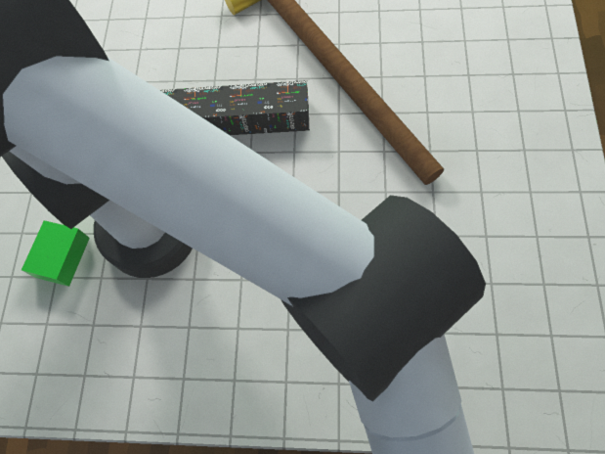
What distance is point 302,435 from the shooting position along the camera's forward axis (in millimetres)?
463

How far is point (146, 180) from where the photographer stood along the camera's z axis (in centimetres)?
23.0

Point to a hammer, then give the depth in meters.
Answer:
[332,60], 0.585 meters

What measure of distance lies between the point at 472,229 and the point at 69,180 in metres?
0.38

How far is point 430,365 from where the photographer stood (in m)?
0.27

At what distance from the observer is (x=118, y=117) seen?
22.4 cm

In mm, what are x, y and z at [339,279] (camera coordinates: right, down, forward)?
(18, 26, 253)

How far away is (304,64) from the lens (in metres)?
0.61

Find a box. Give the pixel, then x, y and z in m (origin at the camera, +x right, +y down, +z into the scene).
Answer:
(249, 106), at (-0.057, -0.129, 0.552)

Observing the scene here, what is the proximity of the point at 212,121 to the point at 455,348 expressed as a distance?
339 millimetres

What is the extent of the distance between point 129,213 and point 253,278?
21.9 cm

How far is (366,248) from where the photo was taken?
0.26 meters

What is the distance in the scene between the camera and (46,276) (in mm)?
502

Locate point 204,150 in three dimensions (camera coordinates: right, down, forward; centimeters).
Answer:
(-4.5, -3.5, 23.6)

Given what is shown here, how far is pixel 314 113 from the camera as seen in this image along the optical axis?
23.16 inches

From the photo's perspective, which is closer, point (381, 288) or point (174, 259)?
point (381, 288)

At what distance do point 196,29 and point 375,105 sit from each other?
255 millimetres

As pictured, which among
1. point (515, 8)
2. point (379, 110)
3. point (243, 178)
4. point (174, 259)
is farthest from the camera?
point (515, 8)

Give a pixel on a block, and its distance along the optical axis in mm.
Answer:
(56, 253), 511 mm

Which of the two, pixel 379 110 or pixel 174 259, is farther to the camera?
pixel 379 110
